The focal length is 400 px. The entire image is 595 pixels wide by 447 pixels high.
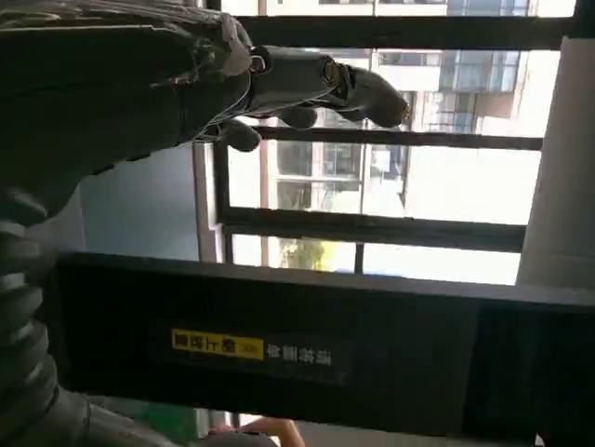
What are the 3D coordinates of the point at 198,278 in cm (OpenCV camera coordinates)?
(-8.8, 5.0, 35.9)

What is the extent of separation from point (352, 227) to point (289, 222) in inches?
15.12

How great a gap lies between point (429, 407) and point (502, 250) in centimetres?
206.9

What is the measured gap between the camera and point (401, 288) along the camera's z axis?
334 millimetres

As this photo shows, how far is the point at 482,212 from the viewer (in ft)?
7.558

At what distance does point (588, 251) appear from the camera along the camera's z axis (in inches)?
75.34

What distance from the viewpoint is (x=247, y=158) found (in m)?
2.495

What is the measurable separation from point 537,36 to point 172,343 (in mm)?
2399

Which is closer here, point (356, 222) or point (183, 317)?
point (183, 317)

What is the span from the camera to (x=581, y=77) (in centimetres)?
184.4

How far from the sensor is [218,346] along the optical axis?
1.217ft

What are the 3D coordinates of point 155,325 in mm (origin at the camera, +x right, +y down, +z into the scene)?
(-133, 96, 378)

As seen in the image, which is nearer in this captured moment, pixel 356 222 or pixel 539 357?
pixel 539 357

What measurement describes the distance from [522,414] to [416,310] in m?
0.133

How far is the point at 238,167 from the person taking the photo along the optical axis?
2.510 m

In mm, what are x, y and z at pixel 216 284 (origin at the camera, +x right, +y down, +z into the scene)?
(-72, 54, 357)

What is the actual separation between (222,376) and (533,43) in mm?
2373

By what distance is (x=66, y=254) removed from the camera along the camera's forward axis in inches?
15.32

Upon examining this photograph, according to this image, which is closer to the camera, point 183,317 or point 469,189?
point 183,317

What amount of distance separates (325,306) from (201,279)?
11.4 centimetres

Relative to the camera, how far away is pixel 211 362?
376 millimetres
